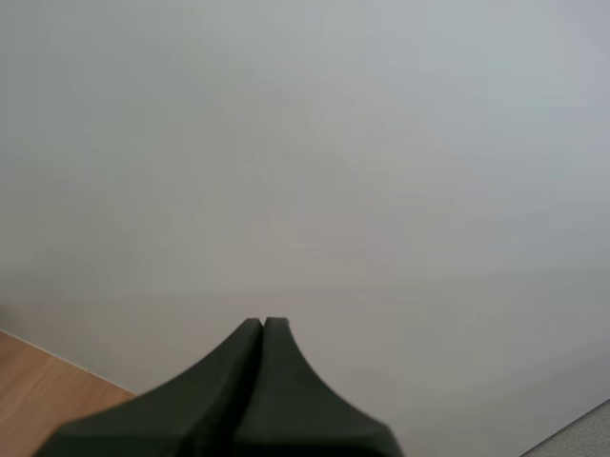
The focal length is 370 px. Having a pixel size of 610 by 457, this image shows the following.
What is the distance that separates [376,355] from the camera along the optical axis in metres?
0.465

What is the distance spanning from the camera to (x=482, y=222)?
0.346 metres

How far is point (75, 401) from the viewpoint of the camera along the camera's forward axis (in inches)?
21.36

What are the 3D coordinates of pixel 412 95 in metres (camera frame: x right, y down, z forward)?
(0.086, -0.112, 0.302)

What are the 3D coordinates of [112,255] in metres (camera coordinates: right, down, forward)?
(-0.241, 0.029, 0.456)

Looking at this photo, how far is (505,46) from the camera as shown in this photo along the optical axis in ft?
0.895

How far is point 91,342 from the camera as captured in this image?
547 mm

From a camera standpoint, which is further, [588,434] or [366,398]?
[366,398]

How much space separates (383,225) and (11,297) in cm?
54.0

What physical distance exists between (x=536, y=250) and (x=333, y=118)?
0.760 ft

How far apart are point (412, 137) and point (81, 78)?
313 millimetres

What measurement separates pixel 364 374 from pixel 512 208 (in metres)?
0.282

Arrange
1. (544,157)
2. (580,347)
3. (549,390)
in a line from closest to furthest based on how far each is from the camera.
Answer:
(544,157) → (580,347) → (549,390)

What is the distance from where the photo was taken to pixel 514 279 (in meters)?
0.371

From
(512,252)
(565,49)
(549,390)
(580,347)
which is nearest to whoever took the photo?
(565,49)

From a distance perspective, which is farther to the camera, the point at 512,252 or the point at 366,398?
the point at 366,398

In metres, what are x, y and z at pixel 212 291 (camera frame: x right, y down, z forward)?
(-0.118, 0.074, 0.456)

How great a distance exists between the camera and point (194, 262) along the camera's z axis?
0.437 meters

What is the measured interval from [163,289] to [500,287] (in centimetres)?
39.4

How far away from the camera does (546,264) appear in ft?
1.174

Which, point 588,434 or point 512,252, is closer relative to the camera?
point 512,252

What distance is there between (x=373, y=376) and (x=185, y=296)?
26.5 centimetres

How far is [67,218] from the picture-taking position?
438mm
